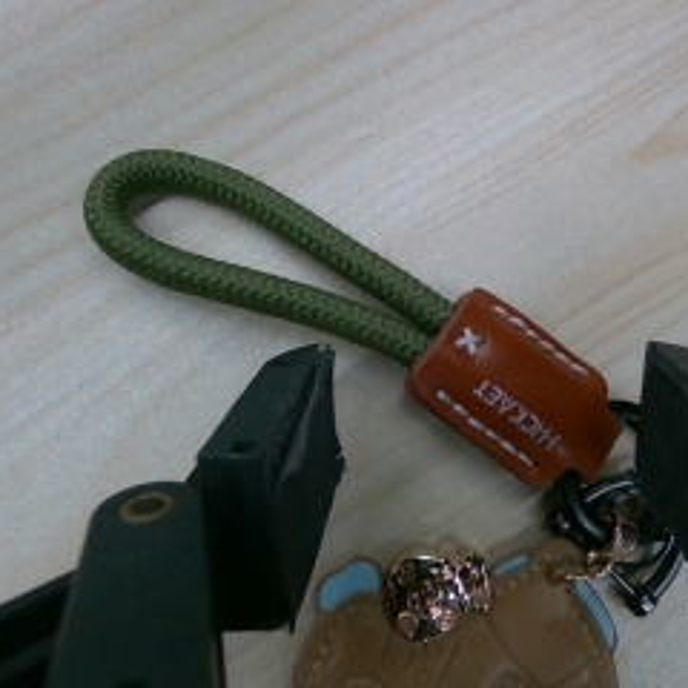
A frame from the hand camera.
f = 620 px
The estimated length of the tan leather charm near (500, 379) is 0.038 m.
The breadth of the tan leather charm near (500, 379) is about 0.023 m.
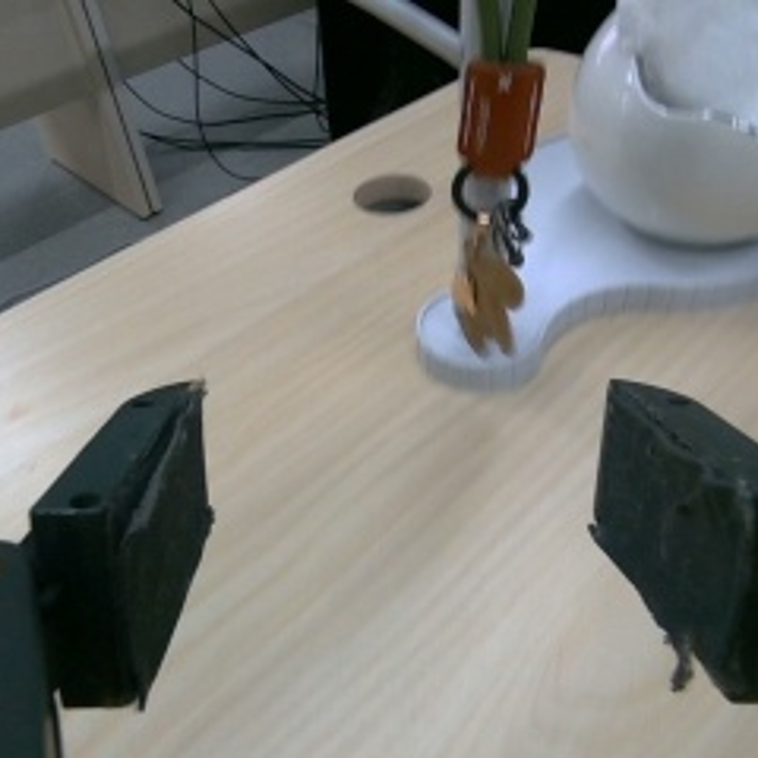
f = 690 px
The estimated length of the orange tag is 0.037 m.
The breadth of the orange tag is about 0.024 m.
